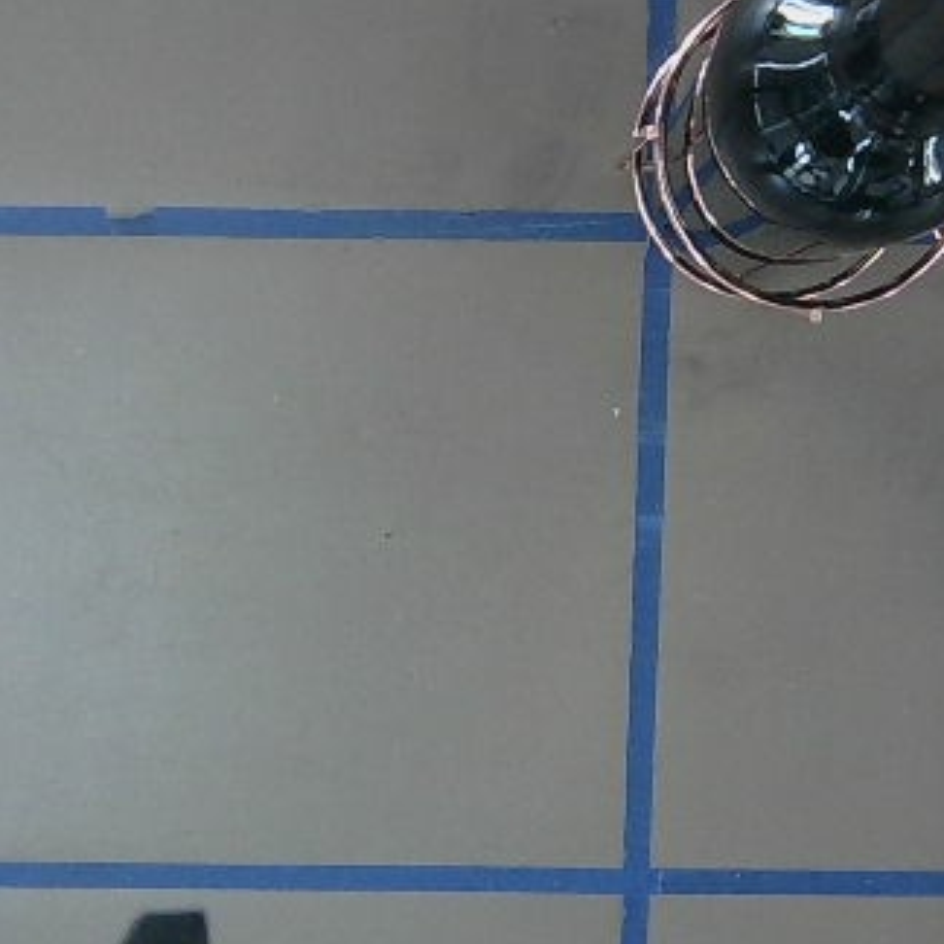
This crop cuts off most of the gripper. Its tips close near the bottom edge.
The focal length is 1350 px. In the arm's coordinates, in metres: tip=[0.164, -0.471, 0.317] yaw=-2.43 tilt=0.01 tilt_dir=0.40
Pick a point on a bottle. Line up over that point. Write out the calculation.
Bottle: at (866, 68)
Spot straight below the gripper: (557, 517)
Offset right in the picture: about 0.059 m
Offset up in the picture: about 0.121 m
Picture right, in the arm's axes = (cos(yaw), sin(yaw)) = (cos(-2.43), sin(-2.43)) = (-0.757, -0.653)
Picture up, in the arm's axes = (-sin(yaw), cos(yaw)) = (0.653, -0.757)
Move = offset right * picture right + offset up * picture up = 0.059 * (-0.757, -0.653) + 0.121 * (0.653, -0.757) = (0.034, -0.130) m
Target = tip + move = (0.164, -0.471) + (0.034, -0.130) = (0.198, -0.601) m
Distance to move = sqrt(0.034^2 + (-0.130)^2) = 0.134 m
Already lined up (within 0.02 m)? 0.134 >= 0.02, so no
